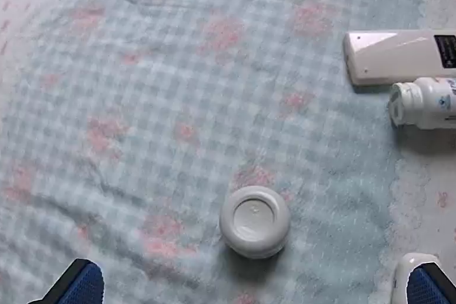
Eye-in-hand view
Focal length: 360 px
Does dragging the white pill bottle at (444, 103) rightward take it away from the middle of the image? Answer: Yes
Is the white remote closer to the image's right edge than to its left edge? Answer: Yes
